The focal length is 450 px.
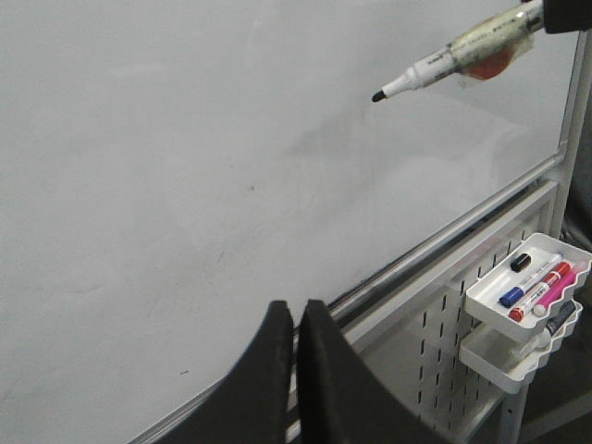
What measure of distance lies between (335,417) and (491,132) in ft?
1.561

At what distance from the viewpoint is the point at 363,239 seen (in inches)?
15.24

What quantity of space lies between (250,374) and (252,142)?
0.697ft

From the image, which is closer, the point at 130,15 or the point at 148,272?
the point at 130,15

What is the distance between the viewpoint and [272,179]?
0.978ft

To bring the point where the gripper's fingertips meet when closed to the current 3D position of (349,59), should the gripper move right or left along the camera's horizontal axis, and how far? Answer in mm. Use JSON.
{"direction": "right", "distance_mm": 36}

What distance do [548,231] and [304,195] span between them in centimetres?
54.0

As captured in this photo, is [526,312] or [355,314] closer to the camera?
[355,314]

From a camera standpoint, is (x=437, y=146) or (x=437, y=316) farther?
(x=437, y=316)

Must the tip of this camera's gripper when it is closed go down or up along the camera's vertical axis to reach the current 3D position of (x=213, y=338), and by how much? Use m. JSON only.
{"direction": "down", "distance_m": 0.056}

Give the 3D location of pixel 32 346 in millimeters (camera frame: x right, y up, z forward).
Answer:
(-130, -70, 227)

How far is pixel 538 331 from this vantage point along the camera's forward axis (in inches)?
21.34

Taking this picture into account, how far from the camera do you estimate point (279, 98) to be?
0.283m

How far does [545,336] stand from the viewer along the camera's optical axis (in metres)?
0.606

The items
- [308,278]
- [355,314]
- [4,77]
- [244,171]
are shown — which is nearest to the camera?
[4,77]

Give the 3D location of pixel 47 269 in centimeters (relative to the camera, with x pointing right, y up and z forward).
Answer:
(-12.0, -3.2, 22.1)

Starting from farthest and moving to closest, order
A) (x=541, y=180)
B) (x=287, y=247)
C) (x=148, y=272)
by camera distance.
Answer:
1. (x=541, y=180)
2. (x=287, y=247)
3. (x=148, y=272)

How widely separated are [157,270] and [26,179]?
8.5 centimetres

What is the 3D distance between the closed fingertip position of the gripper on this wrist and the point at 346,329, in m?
0.320

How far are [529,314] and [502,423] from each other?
470mm

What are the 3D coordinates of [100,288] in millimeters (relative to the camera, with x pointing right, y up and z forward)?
(-103, -44, 241)

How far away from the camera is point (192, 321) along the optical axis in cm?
28.8

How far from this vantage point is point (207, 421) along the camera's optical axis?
6.4 cm

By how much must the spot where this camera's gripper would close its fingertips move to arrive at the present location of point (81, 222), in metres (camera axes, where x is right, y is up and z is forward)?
(-0.105, 0.024, 0.109)

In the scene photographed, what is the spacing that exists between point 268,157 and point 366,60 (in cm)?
10.5

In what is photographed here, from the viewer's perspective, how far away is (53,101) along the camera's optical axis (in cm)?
20.3

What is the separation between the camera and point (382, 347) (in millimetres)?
477
